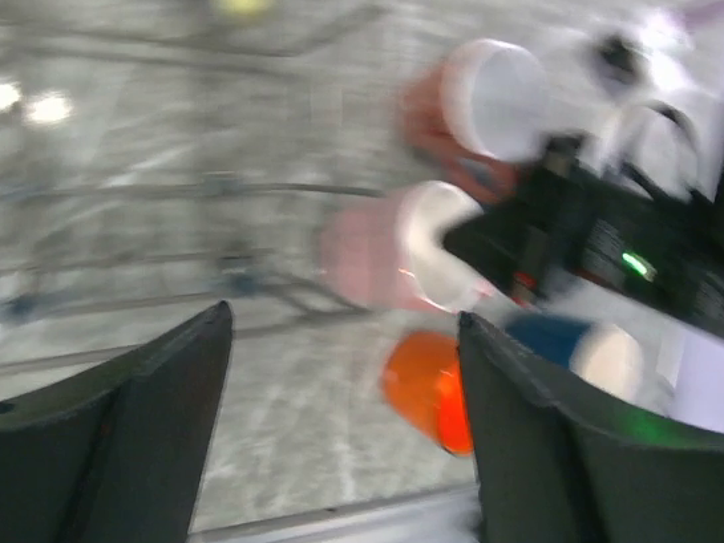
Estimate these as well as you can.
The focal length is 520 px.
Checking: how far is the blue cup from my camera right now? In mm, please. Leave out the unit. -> 461
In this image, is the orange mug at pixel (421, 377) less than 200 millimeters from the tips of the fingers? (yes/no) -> No.
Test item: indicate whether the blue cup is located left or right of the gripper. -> right
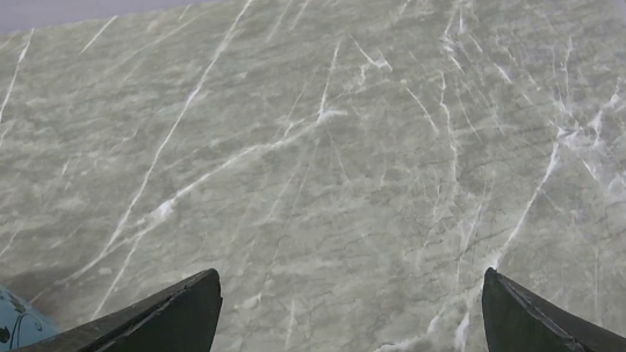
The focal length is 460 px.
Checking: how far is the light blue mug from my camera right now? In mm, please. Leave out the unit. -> 171
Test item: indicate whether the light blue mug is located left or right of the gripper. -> left
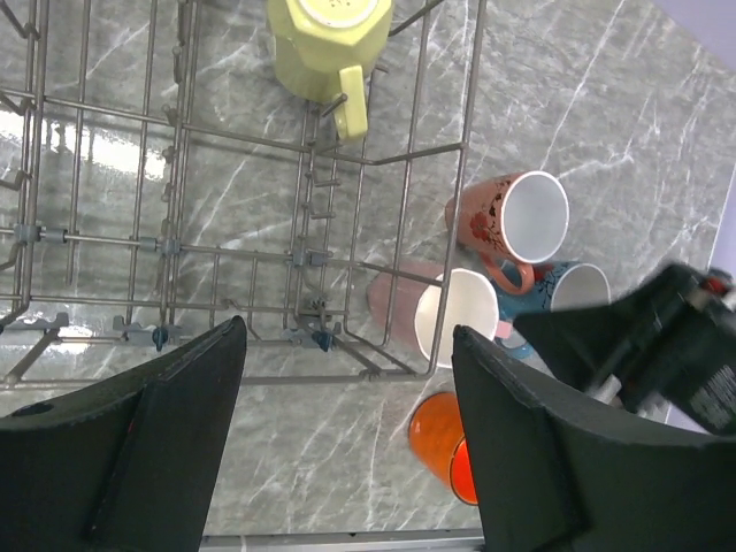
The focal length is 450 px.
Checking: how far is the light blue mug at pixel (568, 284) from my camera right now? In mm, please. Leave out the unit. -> 455
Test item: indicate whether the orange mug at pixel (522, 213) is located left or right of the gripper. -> right
